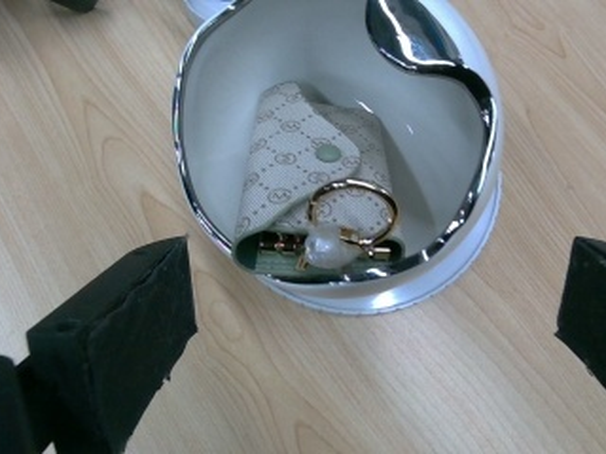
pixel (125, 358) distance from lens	7 centimeters.
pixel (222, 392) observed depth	22 centimeters.
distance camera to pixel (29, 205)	25 centimeters.
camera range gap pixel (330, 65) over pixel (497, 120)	8 centimeters.
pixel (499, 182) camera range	24 centimeters.
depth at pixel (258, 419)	21 centimeters.
